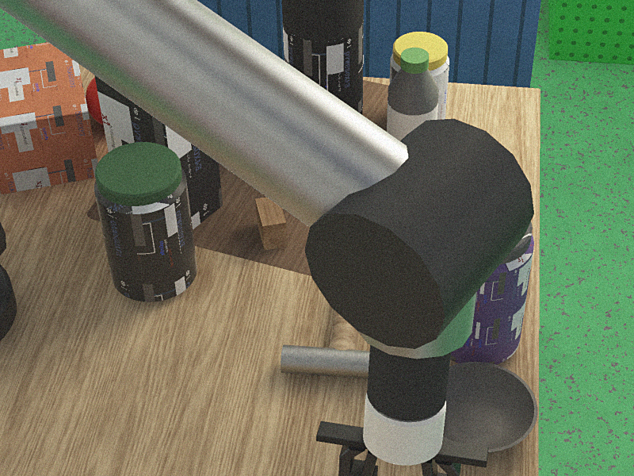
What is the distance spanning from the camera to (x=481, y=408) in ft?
3.500

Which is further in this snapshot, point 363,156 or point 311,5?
point 311,5

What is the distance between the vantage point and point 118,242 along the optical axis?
112.2 cm

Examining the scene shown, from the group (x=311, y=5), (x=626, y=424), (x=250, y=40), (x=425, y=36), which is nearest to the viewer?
(x=250, y=40)

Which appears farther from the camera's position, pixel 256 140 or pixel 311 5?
pixel 311 5

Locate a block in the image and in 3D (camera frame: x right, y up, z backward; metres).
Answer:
(271, 224), at (-0.047, 0.014, -1.209)

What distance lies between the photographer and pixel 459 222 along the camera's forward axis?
685mm

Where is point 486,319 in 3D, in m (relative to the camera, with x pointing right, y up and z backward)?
(0.154, -0.073, -1.055)

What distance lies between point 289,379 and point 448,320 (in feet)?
1.404

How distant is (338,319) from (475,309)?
14.5cm

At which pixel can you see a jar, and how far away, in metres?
(146, 221), 1.097 metres

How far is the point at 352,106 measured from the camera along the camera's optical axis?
1.311m

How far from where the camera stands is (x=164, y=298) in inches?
46.10

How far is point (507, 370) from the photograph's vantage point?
3.515ft

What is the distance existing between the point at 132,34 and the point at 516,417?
0.532m

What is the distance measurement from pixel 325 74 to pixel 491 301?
357mm

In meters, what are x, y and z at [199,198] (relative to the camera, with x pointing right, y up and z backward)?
(-0.125, 0.042, -1.240)

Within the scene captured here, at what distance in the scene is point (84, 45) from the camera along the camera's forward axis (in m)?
0.728

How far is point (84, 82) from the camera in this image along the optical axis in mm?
1457
